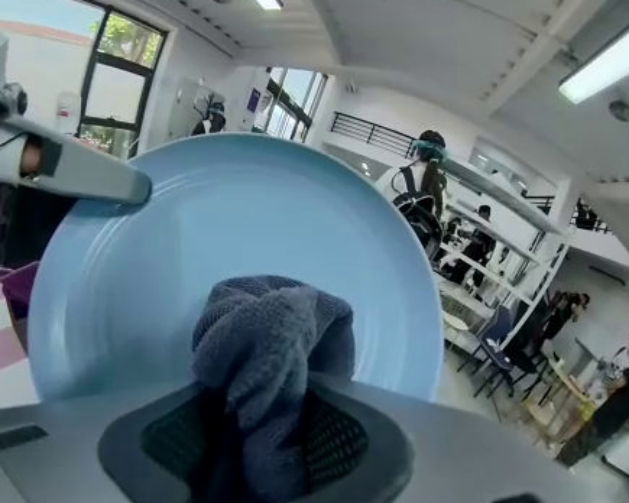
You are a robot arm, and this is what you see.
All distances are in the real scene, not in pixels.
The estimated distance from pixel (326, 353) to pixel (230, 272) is 3.5 inches.
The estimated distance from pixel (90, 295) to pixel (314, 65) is 147.7 inches.
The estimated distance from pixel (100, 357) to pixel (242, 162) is 7.3 inches.
